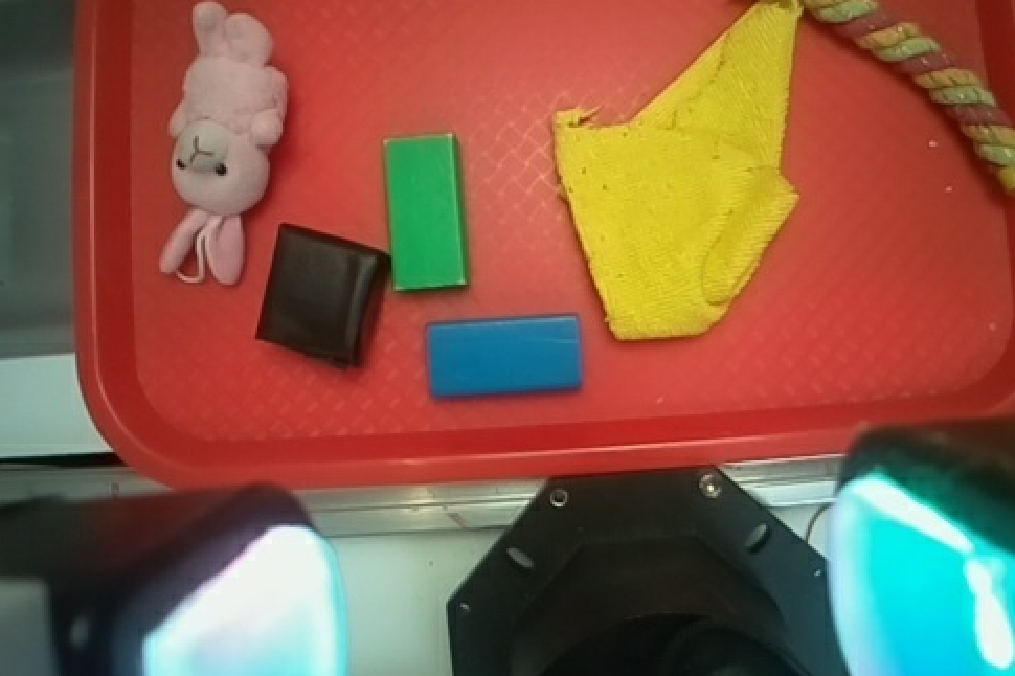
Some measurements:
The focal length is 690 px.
(1) In a horizontally mirrored copy of this shot, the pink plush bunny sits on which side of the blue block at column 503, row 354, left or right?
Solution: right
(2) In the camera image, which way does the gripper travel when it goes straight from the green block at column 425, row 210 over to the pink plush bunny: right or left?
Solution: left
